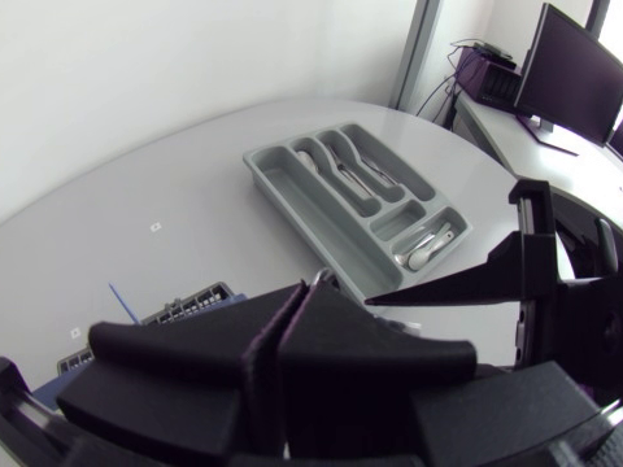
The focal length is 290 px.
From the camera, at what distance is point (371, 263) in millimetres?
457

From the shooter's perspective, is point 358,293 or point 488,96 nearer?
point 358,293

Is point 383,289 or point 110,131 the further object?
point 110,131

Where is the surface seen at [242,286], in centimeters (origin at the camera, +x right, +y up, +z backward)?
(-10.1, -7.7, -41.6)

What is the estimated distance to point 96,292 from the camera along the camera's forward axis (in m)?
0.369

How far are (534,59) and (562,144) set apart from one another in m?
0.483

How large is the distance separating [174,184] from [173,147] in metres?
0.135

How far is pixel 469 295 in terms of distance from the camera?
115 mm

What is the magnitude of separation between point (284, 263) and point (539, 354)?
379 millimetres

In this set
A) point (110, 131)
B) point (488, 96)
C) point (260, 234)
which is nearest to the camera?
point (260, 234)

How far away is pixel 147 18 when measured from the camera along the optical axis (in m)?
0.408

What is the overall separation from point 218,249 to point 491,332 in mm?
460

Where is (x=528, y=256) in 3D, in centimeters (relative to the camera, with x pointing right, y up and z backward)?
(9.8, -1.2, -10.7)

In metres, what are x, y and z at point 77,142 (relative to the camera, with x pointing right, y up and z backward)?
(-0.524, 0.188, -0.476)

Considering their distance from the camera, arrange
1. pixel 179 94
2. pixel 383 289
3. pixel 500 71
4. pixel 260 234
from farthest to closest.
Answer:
pixel 500 71
pixel 179 94
pixel 260 234
pixel 383 289

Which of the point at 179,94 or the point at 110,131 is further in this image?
the point at 179,94

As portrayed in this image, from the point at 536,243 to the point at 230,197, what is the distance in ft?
1.616

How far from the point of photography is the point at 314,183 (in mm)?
507

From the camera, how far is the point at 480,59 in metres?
0.898

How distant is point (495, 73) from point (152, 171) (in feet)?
4.107

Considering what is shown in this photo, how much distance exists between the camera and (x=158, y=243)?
44.3cm

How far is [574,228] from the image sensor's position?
1327 mm

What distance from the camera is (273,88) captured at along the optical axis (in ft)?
2.542
